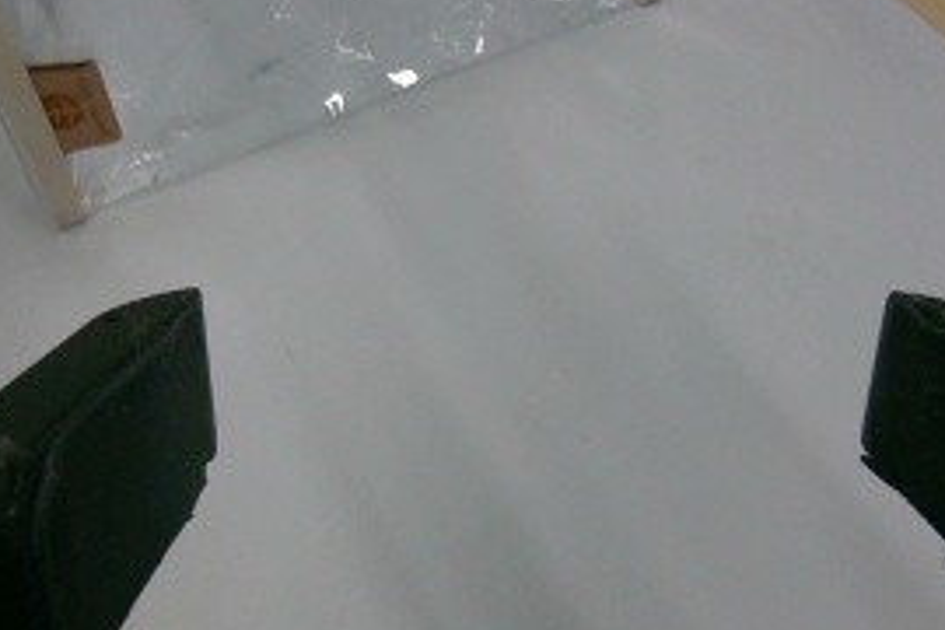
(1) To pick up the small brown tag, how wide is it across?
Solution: 0.7in
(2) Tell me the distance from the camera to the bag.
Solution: 12.2in
